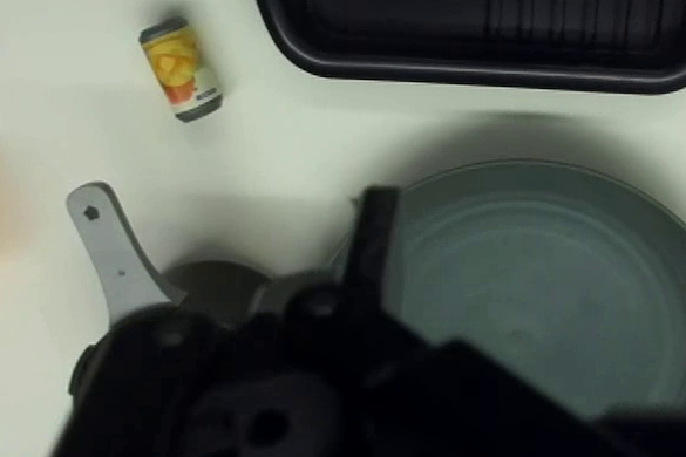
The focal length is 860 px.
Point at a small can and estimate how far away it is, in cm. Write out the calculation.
Location: (183, 70)
Edge pixels: (159, 20), (204, 116)
Span in pixels = √((204 − 159)² + (116 − 20)²) = 106 px
Physical span ≈ 5.6 cm
Depth = focal length × physical span / span in pixels = 860 × 5.6 / 106 = 45.4 cm
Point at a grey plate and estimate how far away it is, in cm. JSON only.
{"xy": [537, 281], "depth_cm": 50.7}
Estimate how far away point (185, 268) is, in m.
0.501
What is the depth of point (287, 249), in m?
0.513
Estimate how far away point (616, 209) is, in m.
0.478
